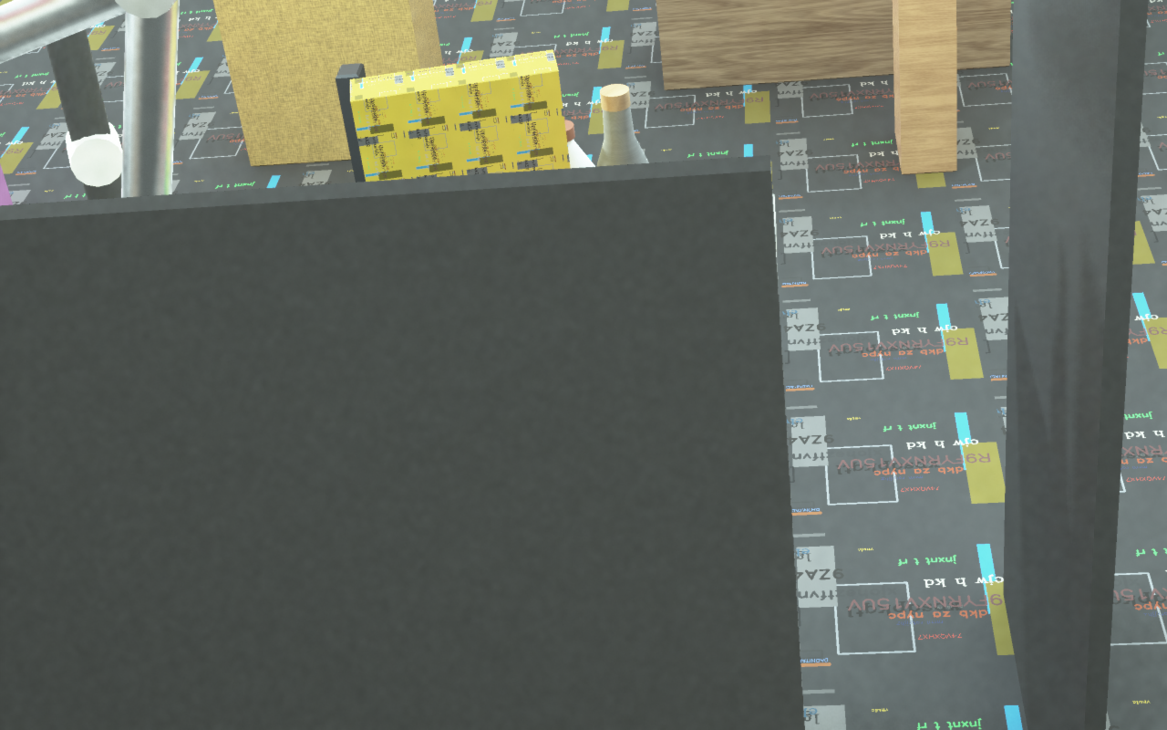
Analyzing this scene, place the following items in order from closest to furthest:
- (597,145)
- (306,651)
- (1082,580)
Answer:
1. (306,651)
2. (1082,580)
3. (597,145)

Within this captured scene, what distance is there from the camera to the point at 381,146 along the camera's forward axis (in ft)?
6.039

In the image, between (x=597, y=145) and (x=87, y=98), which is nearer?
(x=87, y=98)

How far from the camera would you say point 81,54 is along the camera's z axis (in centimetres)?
193.1

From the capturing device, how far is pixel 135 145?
5.524 ft

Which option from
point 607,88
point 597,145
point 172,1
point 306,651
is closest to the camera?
point 306,651

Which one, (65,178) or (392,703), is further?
(65,178)

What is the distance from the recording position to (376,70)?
3.702m

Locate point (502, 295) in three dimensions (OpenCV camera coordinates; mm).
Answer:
(-50, -43, 1167)

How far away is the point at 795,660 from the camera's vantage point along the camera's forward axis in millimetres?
1316

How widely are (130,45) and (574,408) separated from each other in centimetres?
65.0

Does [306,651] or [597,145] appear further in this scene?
[597,145]

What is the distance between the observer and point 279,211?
1.145 meters

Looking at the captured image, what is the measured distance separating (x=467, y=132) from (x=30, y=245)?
72.7 centimetres

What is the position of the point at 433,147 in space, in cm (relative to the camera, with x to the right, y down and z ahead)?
(-14.8, -21.4, 184.7)

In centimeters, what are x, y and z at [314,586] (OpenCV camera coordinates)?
(-18.8, 15.4, 130.9)

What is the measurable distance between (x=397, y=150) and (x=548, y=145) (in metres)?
0.150

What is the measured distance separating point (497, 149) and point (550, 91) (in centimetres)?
7.9

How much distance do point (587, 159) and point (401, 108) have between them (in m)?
0.250

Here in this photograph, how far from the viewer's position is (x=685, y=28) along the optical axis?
385.2cm

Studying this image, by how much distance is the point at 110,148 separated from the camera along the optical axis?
1.977m

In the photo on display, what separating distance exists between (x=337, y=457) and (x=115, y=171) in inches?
33.85

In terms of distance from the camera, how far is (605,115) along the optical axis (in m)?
1.923
